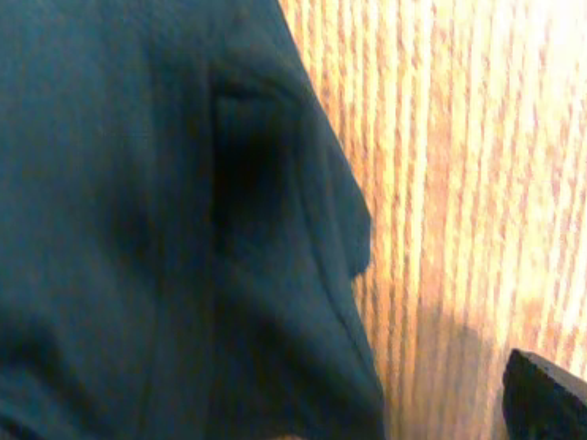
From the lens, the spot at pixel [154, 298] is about 11.7 cm away.
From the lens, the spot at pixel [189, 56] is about 9.5 cm away.
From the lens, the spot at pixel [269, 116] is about 9.7 cm away.
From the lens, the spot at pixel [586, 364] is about 12.4 cm away.
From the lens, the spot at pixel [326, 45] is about 10.9 cm away.
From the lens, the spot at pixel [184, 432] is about 12.8 cm away.
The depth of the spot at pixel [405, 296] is 13.0 cm.
